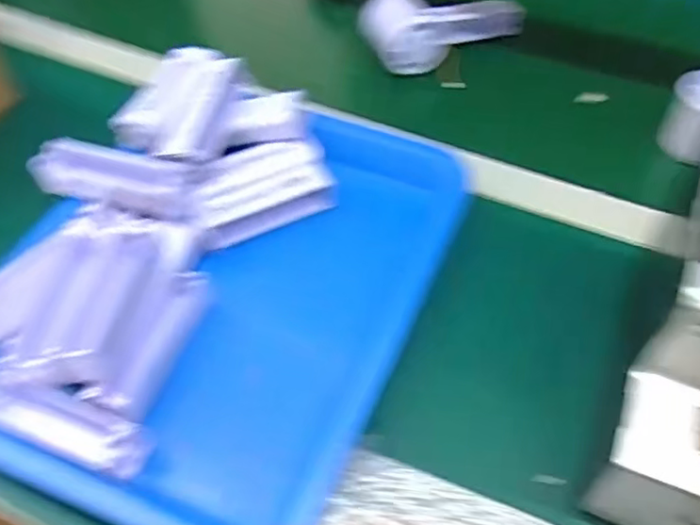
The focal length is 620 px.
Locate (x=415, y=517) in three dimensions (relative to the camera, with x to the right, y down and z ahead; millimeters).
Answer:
(37, 144, 345)

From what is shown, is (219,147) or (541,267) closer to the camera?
(541,267)

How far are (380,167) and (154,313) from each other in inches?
7.91

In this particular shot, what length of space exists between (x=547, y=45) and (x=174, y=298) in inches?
38.86

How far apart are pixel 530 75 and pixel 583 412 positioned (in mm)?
342

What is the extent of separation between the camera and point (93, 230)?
1.365 ft

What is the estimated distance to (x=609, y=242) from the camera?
0.42 meters

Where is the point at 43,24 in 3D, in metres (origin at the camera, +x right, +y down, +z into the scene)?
(-0.330, -0.257, 0.705)

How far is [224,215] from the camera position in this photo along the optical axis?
45.5 cm

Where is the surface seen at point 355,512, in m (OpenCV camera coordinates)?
(0.003, 0.139, 0.344)

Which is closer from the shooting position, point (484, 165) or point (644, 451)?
point (644, 451)

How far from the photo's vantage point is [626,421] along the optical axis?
0.969 ft

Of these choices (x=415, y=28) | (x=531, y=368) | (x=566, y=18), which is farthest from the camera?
(x=566, y=18)

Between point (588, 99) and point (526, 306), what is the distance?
266mm

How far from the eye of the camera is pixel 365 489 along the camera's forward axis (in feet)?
1.16

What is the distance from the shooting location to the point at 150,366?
0.39m

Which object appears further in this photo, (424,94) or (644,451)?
(424,94)

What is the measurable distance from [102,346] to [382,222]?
0.21 metres

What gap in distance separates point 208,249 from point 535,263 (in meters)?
0.23

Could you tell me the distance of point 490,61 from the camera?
608 millimetres

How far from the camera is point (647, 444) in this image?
0.29 meters

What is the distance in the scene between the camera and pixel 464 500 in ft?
1.16

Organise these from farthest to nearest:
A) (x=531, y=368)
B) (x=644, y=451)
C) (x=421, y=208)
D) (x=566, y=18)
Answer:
(x=566, y=18) → (x=421, y=208) → (x=531, y=368) → (x=644, y=451)
